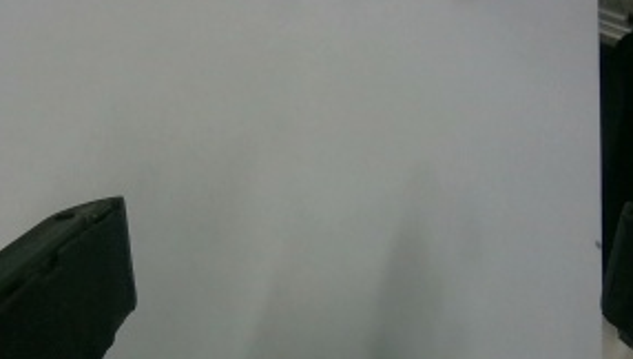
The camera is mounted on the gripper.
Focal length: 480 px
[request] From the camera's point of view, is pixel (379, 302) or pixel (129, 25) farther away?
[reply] pixel (129, 25)
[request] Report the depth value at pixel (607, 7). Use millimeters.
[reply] 1140
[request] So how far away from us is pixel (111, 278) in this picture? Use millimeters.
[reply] 83
